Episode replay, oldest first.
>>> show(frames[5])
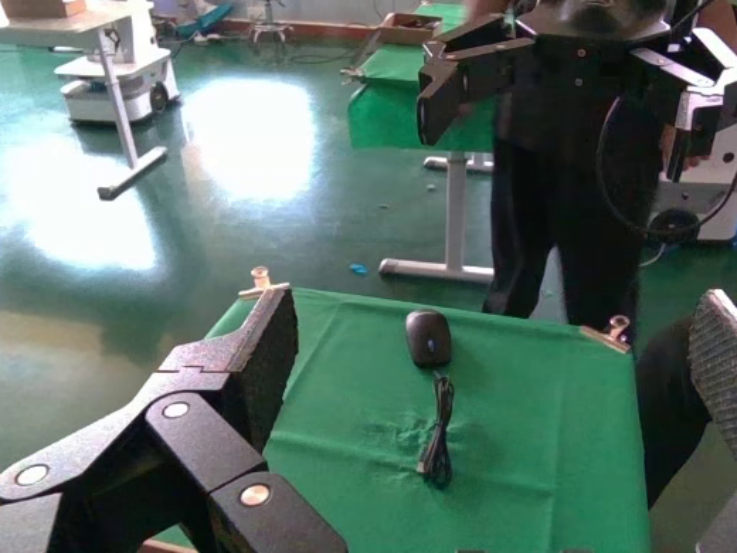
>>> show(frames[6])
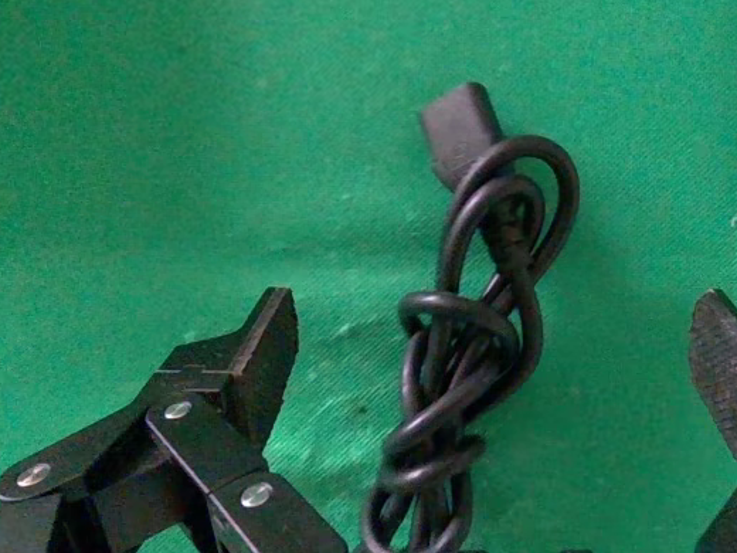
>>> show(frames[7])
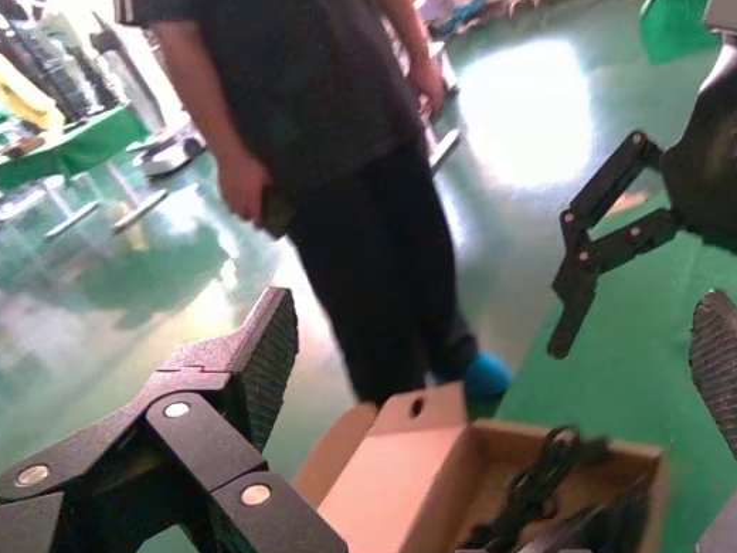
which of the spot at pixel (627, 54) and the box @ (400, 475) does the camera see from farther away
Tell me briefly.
It's the spot at pixel (627, 54).
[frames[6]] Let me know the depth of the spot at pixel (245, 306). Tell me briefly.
I'd say 0.22 meters.
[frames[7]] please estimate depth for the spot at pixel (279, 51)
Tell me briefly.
Its depth is about 1.03 meters.
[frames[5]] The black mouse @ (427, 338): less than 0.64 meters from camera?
No.
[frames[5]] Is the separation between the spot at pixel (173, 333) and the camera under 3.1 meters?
Yes.
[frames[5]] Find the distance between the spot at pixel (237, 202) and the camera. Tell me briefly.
Somewhere near 2.77 meters.
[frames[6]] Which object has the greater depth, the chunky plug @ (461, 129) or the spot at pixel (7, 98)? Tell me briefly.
Probably the spot at pixel (7, 98).
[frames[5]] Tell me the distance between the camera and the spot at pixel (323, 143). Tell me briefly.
Roughly 3.30 meters.
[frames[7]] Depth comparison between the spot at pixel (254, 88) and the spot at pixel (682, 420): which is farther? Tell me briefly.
My answer is the spot at pixel (254, 88).
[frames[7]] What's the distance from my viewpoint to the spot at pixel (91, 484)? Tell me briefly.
Maybe 0.10 meters.
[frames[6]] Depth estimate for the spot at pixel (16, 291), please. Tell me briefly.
Depth: 0.23 meters.
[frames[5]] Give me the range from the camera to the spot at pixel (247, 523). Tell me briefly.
Roughly 0.08 meters from the viewpoint.
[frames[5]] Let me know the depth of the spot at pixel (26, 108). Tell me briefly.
I'd say 3.71 meters.
